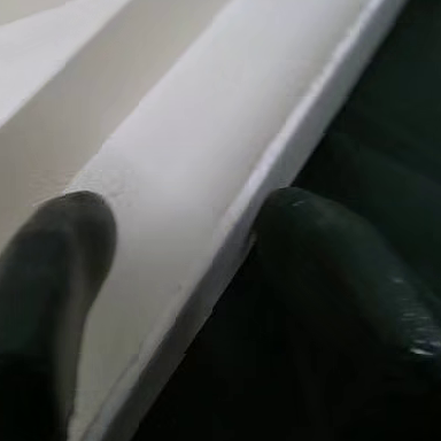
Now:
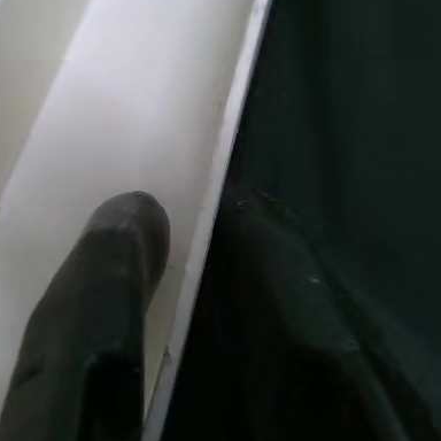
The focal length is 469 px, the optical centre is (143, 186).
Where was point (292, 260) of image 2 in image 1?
on the gripper
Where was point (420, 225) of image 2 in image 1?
out of view
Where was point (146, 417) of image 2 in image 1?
on the gripper
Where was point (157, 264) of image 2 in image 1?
on the gripper
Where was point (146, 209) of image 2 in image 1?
on the gripper
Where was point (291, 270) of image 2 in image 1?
on the gripper
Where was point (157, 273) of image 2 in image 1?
on the gripper
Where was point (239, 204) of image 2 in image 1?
on the gripper
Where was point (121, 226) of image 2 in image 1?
on the gripper
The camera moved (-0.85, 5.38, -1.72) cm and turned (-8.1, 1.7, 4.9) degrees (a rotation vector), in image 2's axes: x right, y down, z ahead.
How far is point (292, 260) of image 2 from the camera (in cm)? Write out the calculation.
Same point in image 1: it moves with the camera, so can't triangulate
Depth by eye: about 6.4 cm
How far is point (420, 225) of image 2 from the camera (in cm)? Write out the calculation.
Same point in image 1: out of view, so can't triangulate
Depth by eye: about 12.5 cm
